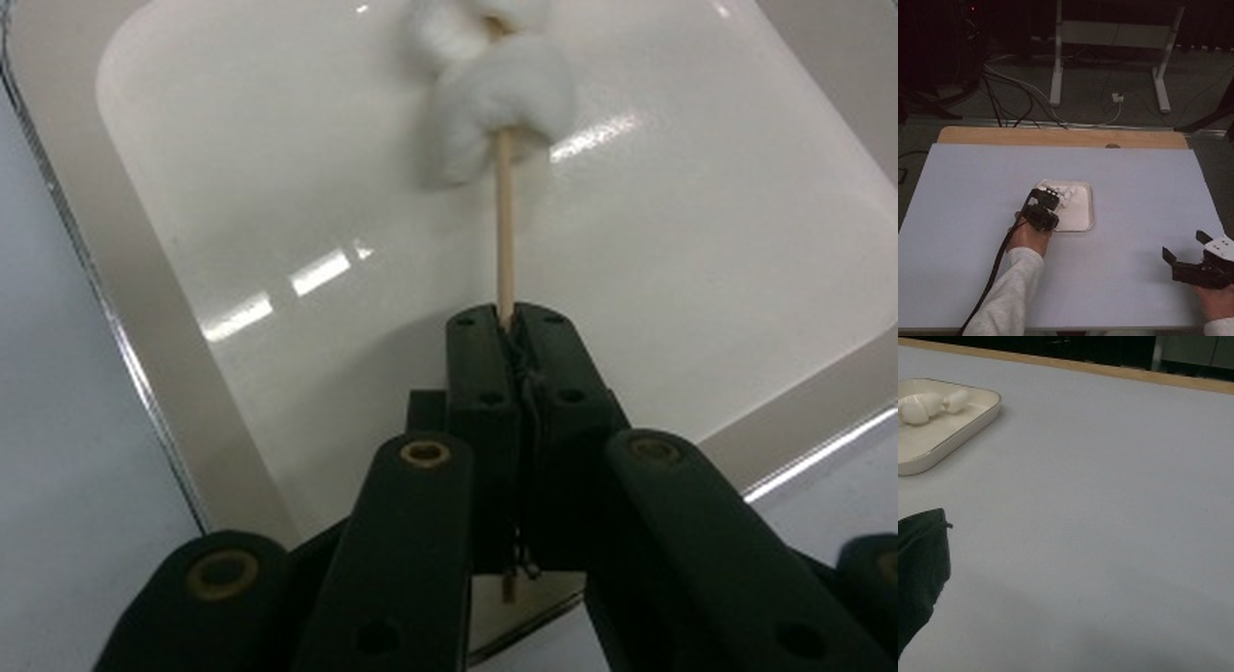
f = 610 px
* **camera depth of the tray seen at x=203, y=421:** 0.11 meters
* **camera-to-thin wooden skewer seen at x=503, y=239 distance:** 0.11 meters
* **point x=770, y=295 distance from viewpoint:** 0.12 meters
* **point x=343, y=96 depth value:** 0.13 meters
